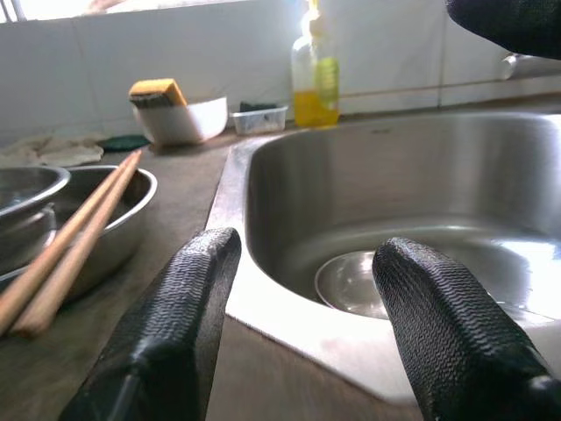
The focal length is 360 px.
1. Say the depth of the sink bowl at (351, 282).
About 43.8 centimeters from the camera.
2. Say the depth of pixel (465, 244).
About 54.5 centimeters from the camera.
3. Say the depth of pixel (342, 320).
About 13.4 centimeters from the camera.
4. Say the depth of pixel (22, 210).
About 17.3 centimeters from the camera.
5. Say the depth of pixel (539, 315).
About 42.3 centimeters from the camera.
